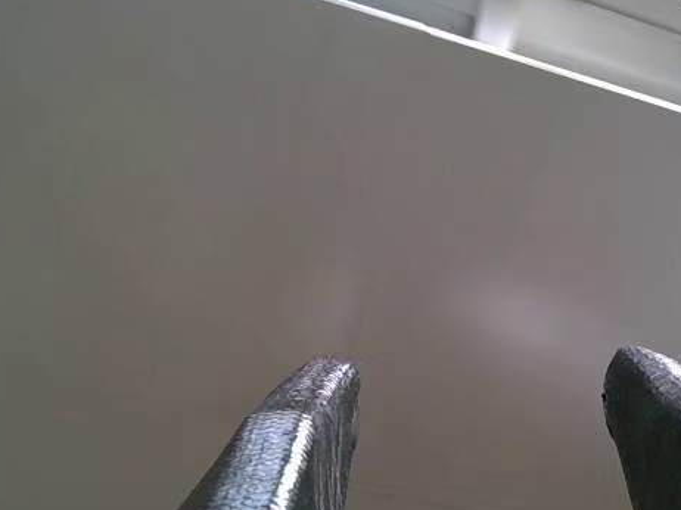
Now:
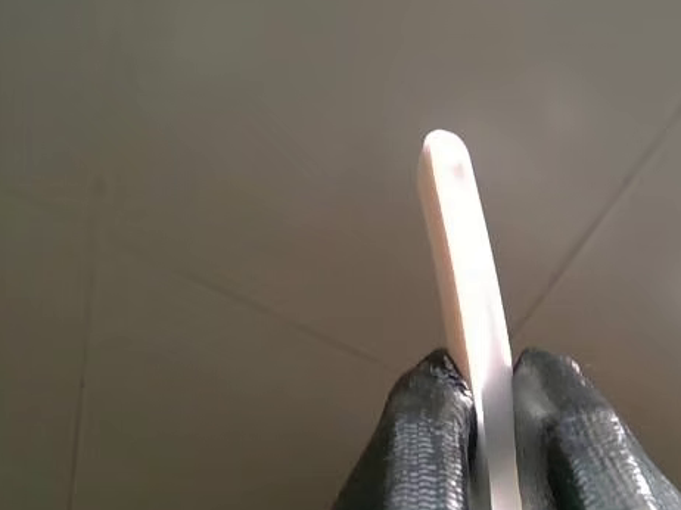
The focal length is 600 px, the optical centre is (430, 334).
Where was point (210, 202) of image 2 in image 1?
[438, 445]
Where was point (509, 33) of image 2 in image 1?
[663, 283]
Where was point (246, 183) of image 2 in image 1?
[470, 424]
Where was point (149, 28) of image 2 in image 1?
[404, 336]
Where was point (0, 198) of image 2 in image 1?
hidden
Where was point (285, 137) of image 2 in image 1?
[503, 385]
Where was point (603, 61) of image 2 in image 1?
out of view
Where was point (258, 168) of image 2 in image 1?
[480, 411]
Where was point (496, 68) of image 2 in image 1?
[656, 306]
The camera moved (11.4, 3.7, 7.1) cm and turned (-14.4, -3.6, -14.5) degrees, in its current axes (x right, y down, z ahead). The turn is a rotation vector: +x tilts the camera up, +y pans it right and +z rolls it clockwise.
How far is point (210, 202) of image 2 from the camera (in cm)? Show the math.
Same point in image 1: (438, 445)
Lens distortion: small
Corrected for the turn = (438, 445) rotated by (14.4, 3.6, 14.5) degrees = (466, 298)
Disparity in x = 466 - 210 = 256 px
Pixels from centre = 466 - 430 = 36 px
Depth = (focal length · move right - pixels from centre · move ahead) / disparity = (600 · 11.4 - 36 · 7.1) / 256 = (6840 - 255.6) / 256 = 6584.4 / 256 = 25.7 cm
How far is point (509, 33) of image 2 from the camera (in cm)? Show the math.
Same point in image 1: (663, 283)
Lens distortion: small
Corrected for the turn = (663, 283) rotated by (14.4, 3.6, 14.5) degrees = (744, 194)
Disparity in x = 744 - 509 = 235 px
Pixels from centre = 744 - 430 = 314 px
Depth = (focal length · move right - pixels from centre · move ahead) / disparity = (600 · 11.4 - 314 · 7.1) / 235 = (6840 - 2229.4) / 235 = 4610.6 / 235 = 19.6 cm
